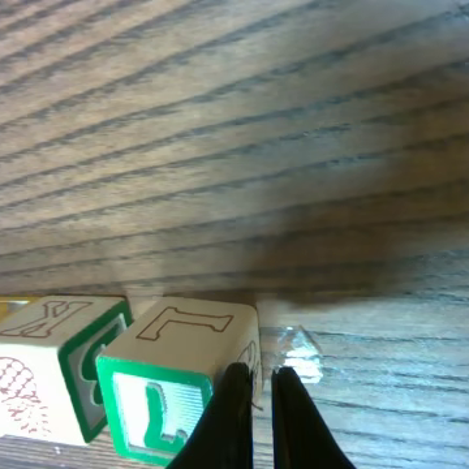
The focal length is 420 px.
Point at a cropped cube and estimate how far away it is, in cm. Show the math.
Location: (163, 364)
Opposite edges: (109, 420), (256, 314)
Span in the image = sqrt((256 - 109)^2 + (420 - 314)^2) = 181 px
Real span ≈ 4.4 cm
Depth = focal length * real span / span in the image = 420 * 4.4 / 181 = 10.2 cm
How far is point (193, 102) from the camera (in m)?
0.102
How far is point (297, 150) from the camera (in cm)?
9.9
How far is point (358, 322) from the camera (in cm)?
10.9
